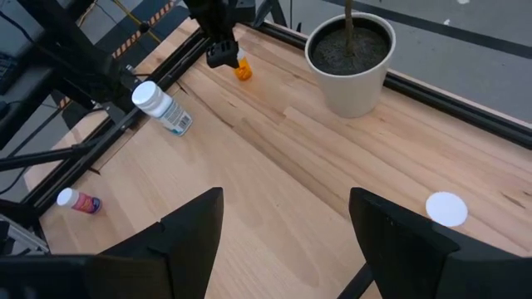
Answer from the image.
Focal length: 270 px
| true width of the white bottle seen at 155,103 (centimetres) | 3.7 |
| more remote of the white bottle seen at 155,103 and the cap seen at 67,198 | cap |
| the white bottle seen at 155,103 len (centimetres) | 9.1 |
